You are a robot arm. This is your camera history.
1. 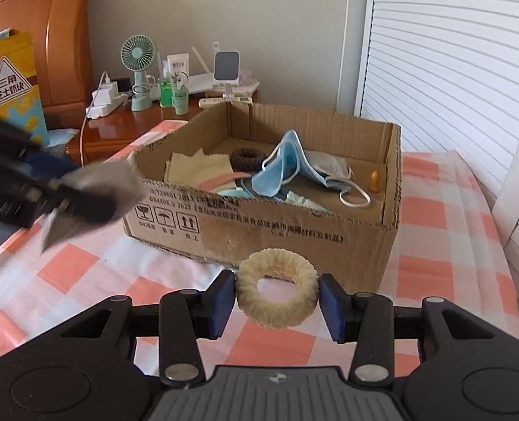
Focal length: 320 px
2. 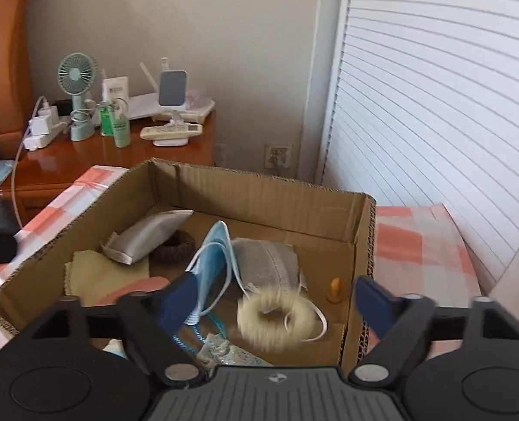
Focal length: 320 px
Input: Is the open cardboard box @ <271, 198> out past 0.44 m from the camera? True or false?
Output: False.
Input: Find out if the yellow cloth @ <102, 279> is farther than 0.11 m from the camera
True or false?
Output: True.
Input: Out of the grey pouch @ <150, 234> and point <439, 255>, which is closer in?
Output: The grey pouch @ <150, 234>.
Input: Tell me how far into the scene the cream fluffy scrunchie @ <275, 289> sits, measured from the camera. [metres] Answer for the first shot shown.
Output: 0.261 m.
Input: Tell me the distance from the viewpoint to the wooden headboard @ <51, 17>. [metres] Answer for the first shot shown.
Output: 0.640 m.
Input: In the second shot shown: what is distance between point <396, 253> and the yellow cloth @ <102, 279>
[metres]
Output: 0.297 m.
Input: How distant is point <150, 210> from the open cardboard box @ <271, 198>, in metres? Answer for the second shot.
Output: 0.144 m.
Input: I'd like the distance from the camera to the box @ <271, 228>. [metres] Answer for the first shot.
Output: 0.235 m.
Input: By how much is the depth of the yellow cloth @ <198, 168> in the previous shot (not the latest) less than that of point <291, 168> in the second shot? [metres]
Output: 0.667 m.
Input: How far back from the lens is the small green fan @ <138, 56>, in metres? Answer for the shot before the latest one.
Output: 0.740 m.
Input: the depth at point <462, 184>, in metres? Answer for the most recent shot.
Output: 0.370 m.
